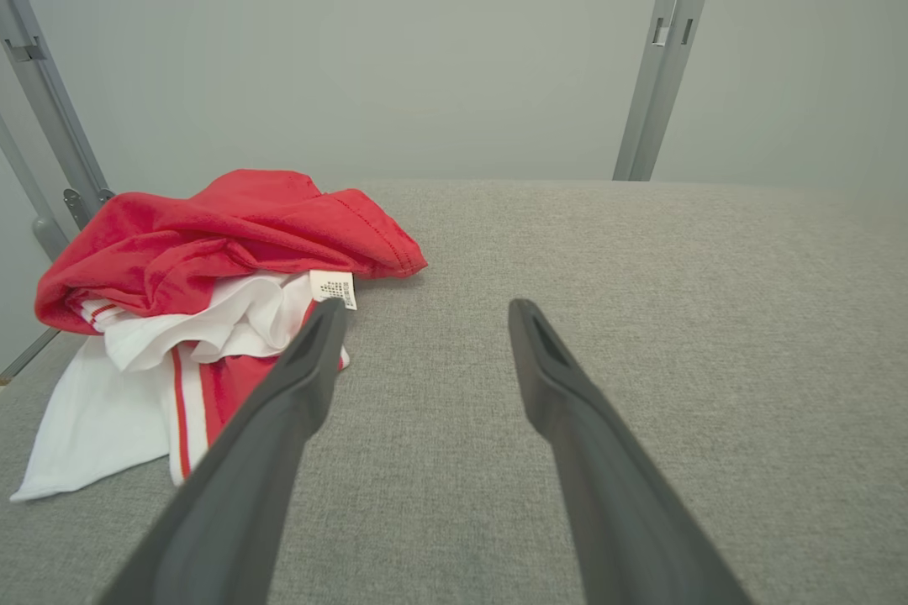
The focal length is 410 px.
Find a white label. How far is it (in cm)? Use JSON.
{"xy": [330, 282], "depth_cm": 24.9}
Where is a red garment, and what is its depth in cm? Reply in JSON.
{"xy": [158, 244], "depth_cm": 23.2}
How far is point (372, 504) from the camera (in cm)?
17.2
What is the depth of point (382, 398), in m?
0.211
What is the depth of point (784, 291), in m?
0.258
